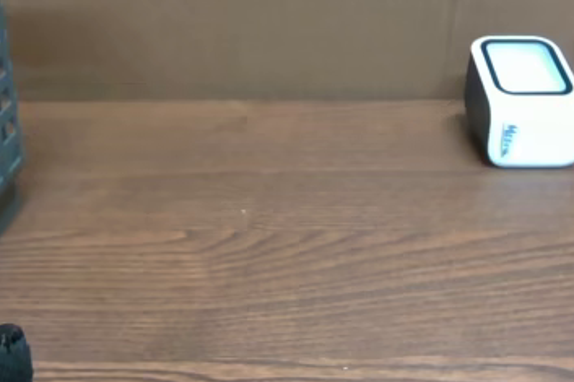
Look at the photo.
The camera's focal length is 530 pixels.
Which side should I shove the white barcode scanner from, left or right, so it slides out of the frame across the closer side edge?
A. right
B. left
B.

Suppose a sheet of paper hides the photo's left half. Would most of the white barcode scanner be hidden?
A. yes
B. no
B.

